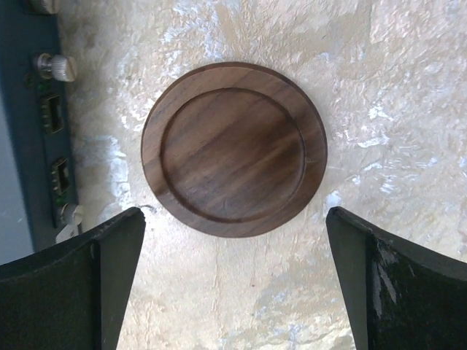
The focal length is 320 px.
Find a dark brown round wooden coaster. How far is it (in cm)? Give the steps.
Position in the image: (233, 149)
Edge pixels: (141, 149), (326, 149)
Apparent size = 326 - 141 = 185 px
Actual size ≈ 8.8 cm
Depth = focal length · actual size / apparent size = 320 · 8.8 / 185 = 15.2 cm
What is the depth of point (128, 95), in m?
0.147
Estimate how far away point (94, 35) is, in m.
0.137
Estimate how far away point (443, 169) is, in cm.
16.0
